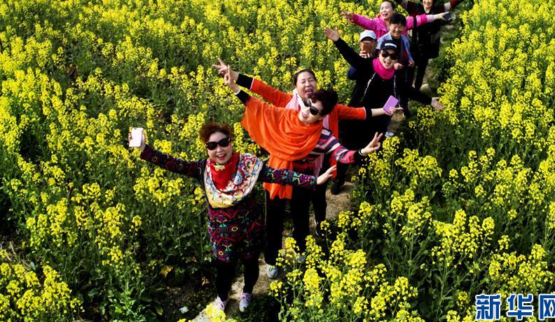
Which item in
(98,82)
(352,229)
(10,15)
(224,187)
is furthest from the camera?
(10,15)

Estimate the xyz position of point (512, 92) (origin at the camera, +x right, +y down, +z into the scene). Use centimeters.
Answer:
(426, -124, 941)

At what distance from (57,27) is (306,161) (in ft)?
32.9

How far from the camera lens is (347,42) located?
12790 millimetres

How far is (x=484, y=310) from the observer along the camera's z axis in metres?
5.79

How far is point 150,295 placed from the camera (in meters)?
6.53

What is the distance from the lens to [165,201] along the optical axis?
6.97 meters

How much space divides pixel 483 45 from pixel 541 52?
56.0 inches

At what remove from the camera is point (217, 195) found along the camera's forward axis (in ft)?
17.2

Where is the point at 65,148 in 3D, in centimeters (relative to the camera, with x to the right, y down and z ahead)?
(-334, -19, 806)

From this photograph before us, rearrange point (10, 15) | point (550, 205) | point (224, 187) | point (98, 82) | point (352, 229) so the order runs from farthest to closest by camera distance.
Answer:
point (10, 15) > point (98, 82) > point (352, 229) > point (550, 205) > point (224, 187)

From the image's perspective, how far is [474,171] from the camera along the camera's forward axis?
7468 millimetres

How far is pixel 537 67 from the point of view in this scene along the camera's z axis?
10705mm

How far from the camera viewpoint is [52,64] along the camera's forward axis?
11.2m

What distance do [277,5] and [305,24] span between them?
1.26 m

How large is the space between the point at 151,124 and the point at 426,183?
453 centimetres

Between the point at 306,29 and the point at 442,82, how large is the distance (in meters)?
3.85

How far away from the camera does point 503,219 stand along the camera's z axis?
7029 mm

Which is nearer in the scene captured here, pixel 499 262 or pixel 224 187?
pixel 224 187

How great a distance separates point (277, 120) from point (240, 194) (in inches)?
42.0

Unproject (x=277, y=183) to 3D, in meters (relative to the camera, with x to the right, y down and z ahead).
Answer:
(0.00, 0.24, 5.45)

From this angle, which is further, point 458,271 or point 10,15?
point 10,15
